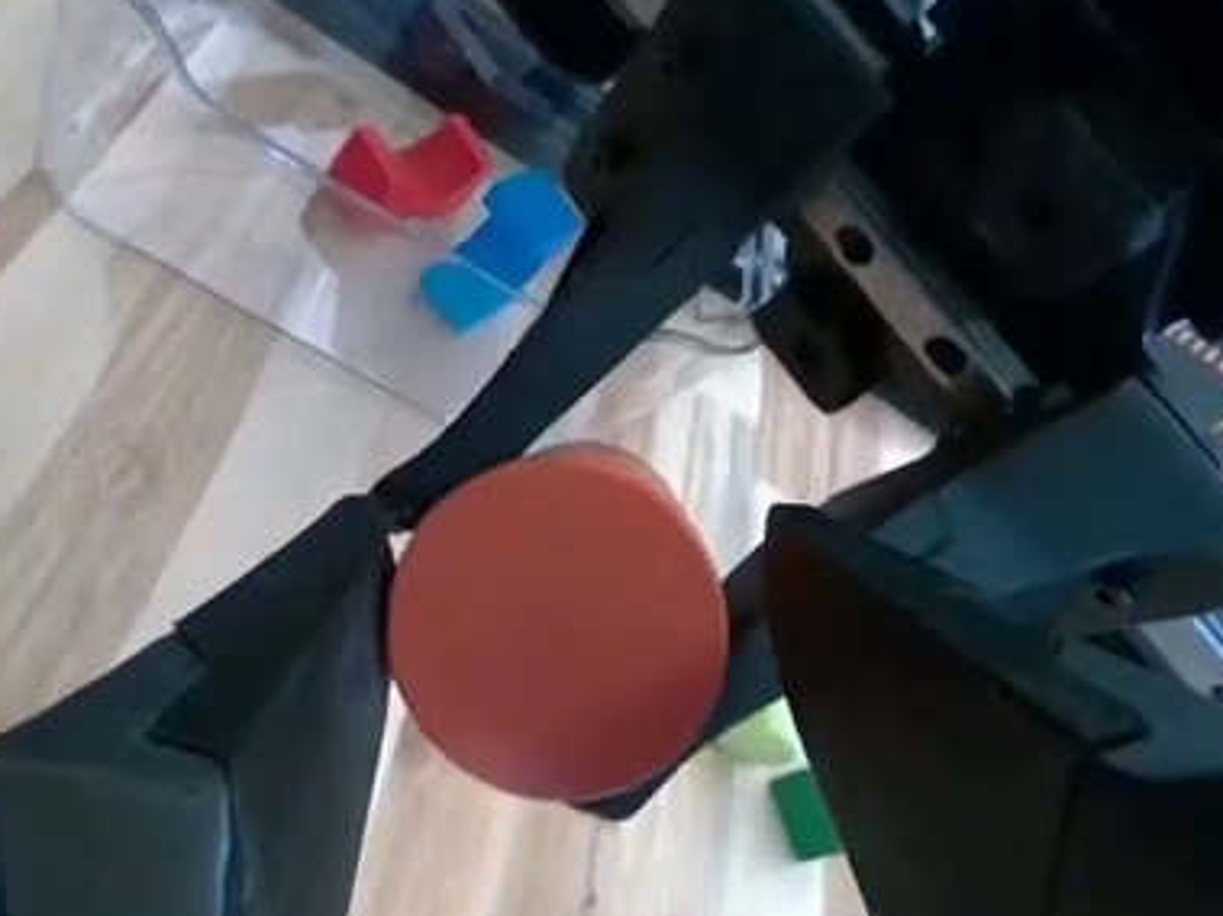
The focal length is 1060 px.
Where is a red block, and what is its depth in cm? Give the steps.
Position in the image: (417, 179)
Edge pixels: (338, 180), (488, 160)
Size in pixels = √((488 − 338)² + (180 − 160)²) = 151 px
True size ≈ 6.6 cm
Distance = focal length × true size ÷ size in pixels = 1060 × 6.6 ÷ 151 = 46.3 cm
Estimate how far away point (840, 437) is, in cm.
53.7
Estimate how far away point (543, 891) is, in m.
0.324
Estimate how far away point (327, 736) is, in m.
0.077
